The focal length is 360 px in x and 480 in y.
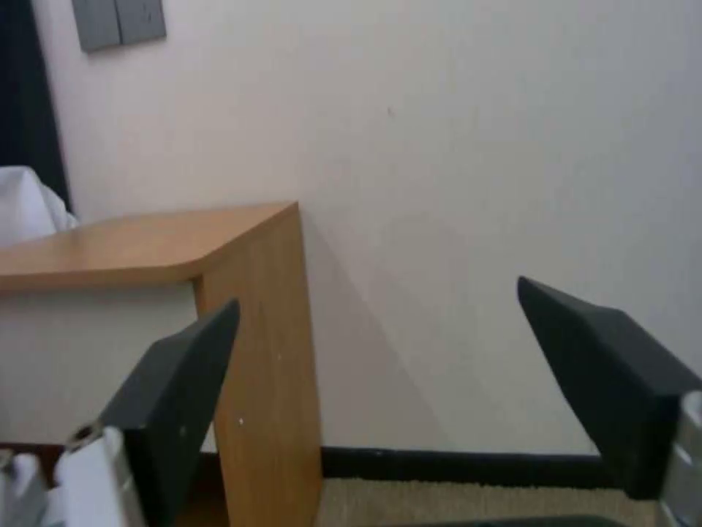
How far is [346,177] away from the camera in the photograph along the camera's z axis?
2.108 ft

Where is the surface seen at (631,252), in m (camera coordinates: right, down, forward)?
(0.480, -0.016, 0.606)

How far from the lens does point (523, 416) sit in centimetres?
70.0

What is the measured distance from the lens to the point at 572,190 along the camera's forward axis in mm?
598

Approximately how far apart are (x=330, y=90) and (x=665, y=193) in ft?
1.88

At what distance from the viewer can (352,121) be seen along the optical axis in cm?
62.1

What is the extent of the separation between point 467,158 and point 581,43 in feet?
0.69

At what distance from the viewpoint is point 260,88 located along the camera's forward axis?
632 mm

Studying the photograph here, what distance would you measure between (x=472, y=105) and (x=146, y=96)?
591mm

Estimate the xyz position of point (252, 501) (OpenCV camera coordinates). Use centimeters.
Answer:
(-12.3, 21.9, 43.6)

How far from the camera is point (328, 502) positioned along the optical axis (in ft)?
2.43

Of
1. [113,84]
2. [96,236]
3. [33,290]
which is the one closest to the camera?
[33,290]

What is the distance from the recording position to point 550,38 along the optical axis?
55.4 cm

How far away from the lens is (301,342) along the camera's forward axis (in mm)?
647

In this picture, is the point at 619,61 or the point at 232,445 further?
the point at 619,61

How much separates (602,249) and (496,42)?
323 mm

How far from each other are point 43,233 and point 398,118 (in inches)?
25.63

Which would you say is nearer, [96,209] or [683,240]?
[683,240]

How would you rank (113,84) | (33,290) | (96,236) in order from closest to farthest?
1. (33,290)
2. (96,236)
3. (113,84)

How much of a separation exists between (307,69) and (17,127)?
547mm

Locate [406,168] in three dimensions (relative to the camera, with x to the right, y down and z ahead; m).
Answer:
(0.096, -0.126, 0.625)

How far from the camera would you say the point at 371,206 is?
64.8 centimetres
